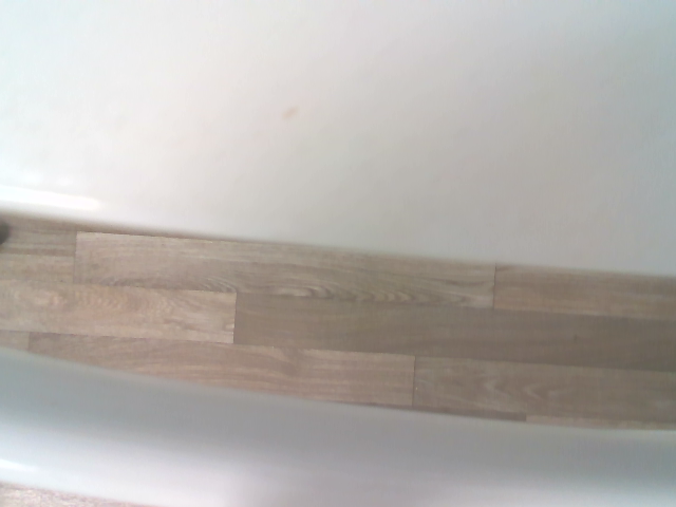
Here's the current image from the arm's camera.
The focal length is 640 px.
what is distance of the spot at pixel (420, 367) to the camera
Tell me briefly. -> Maybe 847 millimeters.
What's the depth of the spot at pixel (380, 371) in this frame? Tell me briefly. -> Roughly 845 millimeters.
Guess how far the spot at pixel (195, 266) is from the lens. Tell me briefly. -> 844 millimeters.
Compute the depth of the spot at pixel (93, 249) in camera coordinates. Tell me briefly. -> Approximately 841 millimeters.
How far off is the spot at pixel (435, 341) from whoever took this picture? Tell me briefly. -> 849 millimeters or so.
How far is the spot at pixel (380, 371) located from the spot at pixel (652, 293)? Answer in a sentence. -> It's about 376 millimeters.
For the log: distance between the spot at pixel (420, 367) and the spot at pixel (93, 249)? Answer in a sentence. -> It's about 456 millimeters.
